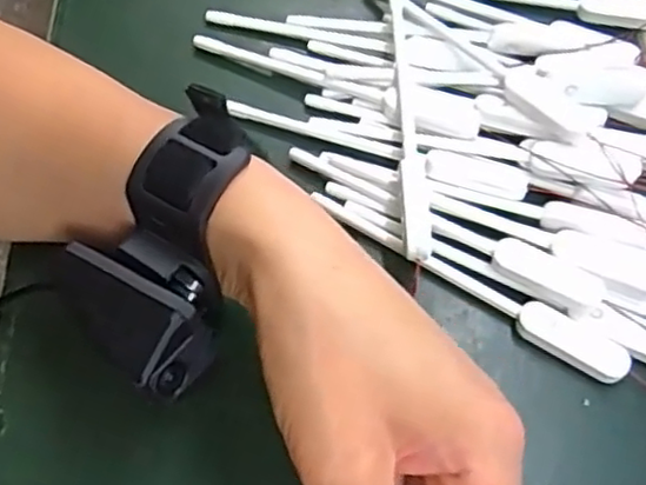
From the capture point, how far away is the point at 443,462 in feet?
0.716

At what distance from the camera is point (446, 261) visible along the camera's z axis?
320 mm

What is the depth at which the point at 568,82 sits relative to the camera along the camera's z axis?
33.9 centimetres

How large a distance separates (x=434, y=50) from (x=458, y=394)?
0.196 m

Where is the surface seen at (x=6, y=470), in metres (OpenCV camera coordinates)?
(-0.118, 0.085, 0.285)

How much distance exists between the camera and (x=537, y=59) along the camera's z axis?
0.352 meters

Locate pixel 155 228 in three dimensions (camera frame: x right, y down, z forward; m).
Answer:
(-0.057, -0.005, 0.258)

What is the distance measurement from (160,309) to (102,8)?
0.216 meters

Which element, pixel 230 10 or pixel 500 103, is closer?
pixel 500 103

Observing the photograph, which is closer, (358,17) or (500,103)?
(500,103)

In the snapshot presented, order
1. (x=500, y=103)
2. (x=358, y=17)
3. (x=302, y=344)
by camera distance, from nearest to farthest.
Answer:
(x=302, y=344)
(x=500, y=103)
(x=358, y=17)

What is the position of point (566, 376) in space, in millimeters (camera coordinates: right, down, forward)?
(97, 53, 304)

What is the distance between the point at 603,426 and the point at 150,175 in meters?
0.196

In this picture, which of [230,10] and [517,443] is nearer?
[517,443]

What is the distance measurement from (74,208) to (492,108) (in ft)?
0.608

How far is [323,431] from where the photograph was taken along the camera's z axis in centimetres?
21.2

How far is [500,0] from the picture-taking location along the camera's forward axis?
1.261 feet

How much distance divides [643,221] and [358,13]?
0.171 m

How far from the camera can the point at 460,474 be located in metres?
0.218

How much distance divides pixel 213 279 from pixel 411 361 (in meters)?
0.074

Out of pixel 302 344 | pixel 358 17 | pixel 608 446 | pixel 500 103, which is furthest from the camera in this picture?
pixel 358 17

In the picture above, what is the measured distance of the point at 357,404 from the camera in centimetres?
21.3

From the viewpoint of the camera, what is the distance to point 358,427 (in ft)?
0.700
